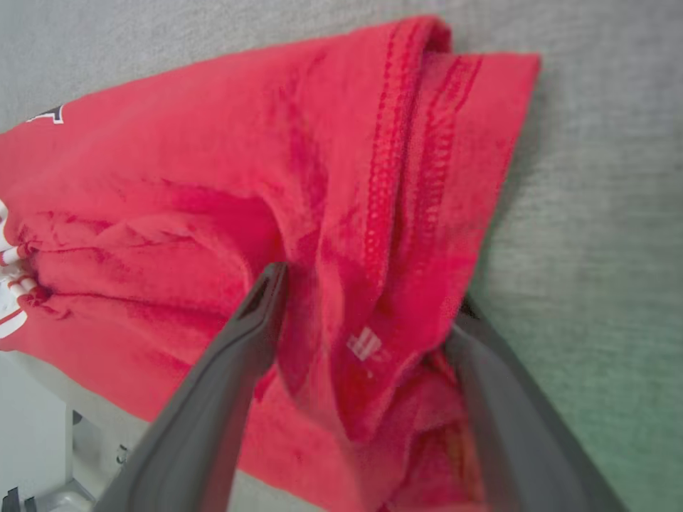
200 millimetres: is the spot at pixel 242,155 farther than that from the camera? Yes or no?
no
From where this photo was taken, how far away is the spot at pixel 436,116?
about 79 millimetres
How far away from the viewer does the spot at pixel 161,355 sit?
about 158 millimetres
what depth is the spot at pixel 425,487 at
about 97 millimetres
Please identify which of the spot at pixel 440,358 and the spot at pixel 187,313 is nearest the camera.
the spot at pixel 440,358
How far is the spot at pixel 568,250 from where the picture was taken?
about 79 millimetres
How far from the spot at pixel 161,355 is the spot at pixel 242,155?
about 103 millimetres
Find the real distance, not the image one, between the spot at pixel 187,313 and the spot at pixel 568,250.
about 139 millimetres
